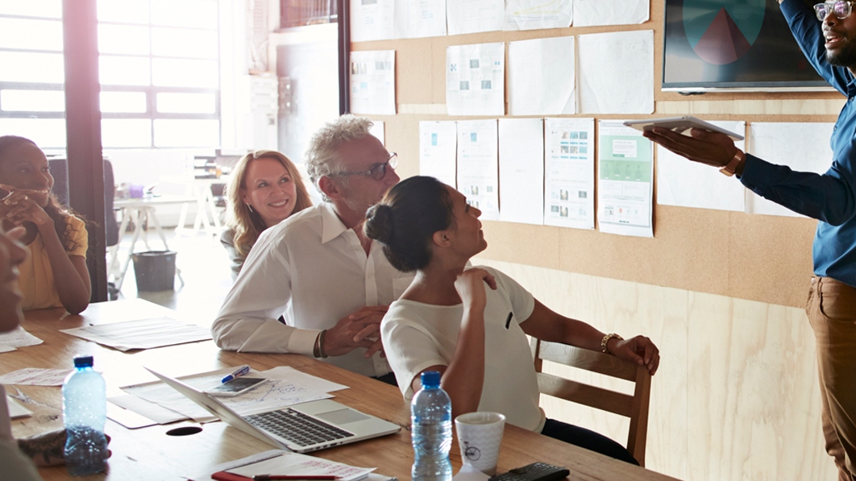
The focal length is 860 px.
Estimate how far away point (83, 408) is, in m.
1.467
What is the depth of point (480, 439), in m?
1.419
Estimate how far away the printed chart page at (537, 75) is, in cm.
345.7
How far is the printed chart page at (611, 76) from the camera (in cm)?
319.1
